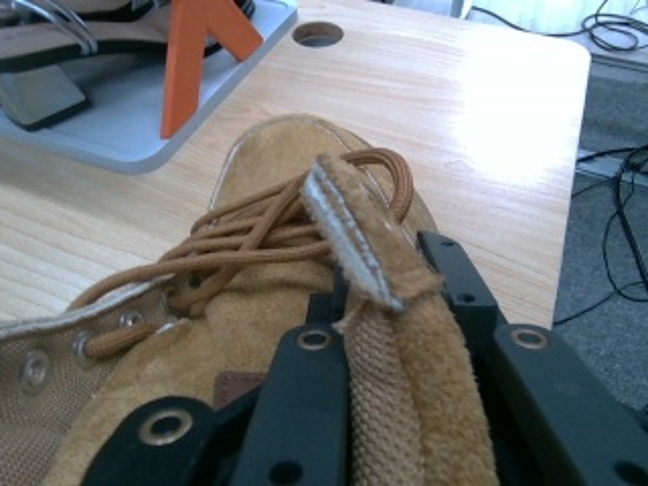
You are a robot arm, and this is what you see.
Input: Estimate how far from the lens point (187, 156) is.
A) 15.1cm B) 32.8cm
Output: B) 32.8cm
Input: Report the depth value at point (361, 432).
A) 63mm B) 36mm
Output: A) 63mm
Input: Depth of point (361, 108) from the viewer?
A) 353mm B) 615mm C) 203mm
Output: A) 353mm
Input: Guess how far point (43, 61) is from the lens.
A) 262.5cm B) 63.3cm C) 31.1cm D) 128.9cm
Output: C) 31.1cm
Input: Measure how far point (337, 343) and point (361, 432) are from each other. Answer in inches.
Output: 0.7in.
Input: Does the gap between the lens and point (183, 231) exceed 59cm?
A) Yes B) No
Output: B) No
